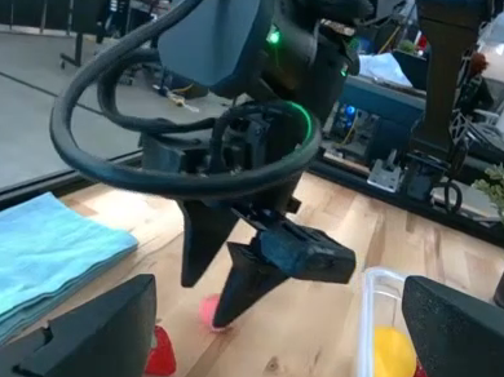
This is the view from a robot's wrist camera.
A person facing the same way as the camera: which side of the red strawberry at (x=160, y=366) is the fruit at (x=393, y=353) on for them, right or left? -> Right.
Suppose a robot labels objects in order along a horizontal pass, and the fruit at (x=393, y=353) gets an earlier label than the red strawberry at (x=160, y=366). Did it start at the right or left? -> Right.
